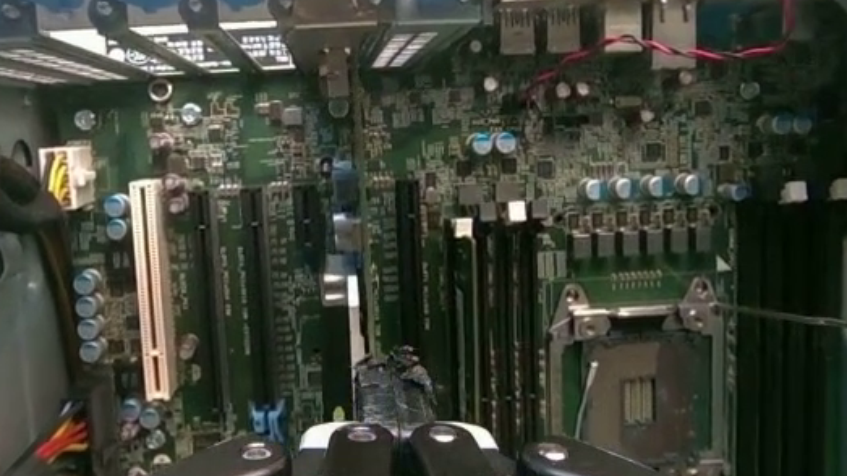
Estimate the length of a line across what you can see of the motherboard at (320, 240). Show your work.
True span ≈ 27.6 cm
Endpoints: (71, 233), (738, 253)
Apparent span = sqrt((738 - 71)^2 + (253 - 233)^2) = 667 px
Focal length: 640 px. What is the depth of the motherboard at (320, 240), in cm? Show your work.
Distance = focal length * true span / apparent span = 640 * 27.6 / 667 = 26.5 cm
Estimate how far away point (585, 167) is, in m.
0.262
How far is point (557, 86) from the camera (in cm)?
24.7
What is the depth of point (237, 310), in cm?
25.9
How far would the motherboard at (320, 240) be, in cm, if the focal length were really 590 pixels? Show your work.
Distance = focal length * true span / apparent span = 590 * 27.6 / 667 = 24.4 cm
